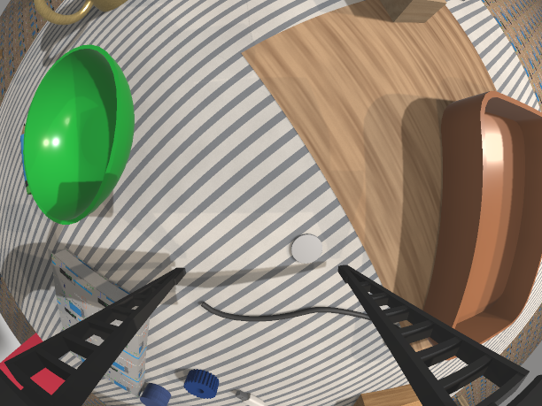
range the tray at (498, 215) to the coin at (306, 248)	20.3 cm
d(the gear at (202, 382), the cube at (411, 3))	37.0 cm
the book at (89, 298) camera depth	14.9 cm
